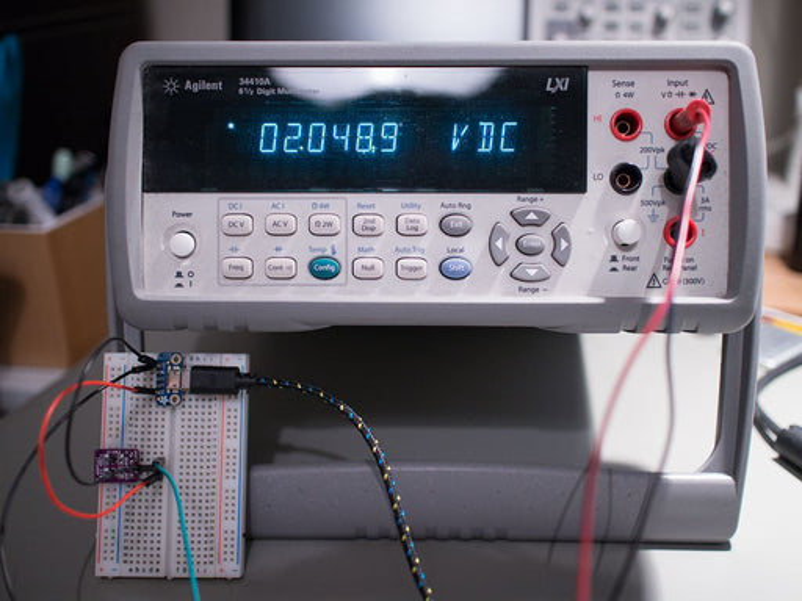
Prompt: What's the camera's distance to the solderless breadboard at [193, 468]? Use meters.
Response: 0.421 m

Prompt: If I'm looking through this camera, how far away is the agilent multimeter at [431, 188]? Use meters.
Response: 0.417 m

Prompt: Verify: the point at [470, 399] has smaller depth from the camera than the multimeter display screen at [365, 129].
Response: Nope

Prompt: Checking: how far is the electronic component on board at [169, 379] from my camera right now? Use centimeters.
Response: 42.0 cm

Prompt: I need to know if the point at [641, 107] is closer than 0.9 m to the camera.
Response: Yep

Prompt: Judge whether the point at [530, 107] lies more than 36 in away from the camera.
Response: Nope

